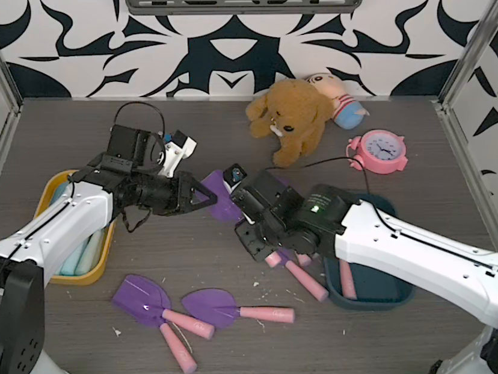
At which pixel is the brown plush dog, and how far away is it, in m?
(295, 113), 0.970 m
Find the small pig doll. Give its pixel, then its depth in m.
(349, 113), 1.119 m
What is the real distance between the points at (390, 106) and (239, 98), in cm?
42.0
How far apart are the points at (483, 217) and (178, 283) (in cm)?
70.1
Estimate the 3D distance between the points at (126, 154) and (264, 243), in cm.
25.1
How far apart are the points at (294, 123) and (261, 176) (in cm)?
38.9
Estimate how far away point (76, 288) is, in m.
0.894
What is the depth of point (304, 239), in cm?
54.6
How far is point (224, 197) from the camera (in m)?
0.629
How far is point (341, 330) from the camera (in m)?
0.856
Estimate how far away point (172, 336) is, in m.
0.834
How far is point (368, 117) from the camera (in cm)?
115.4
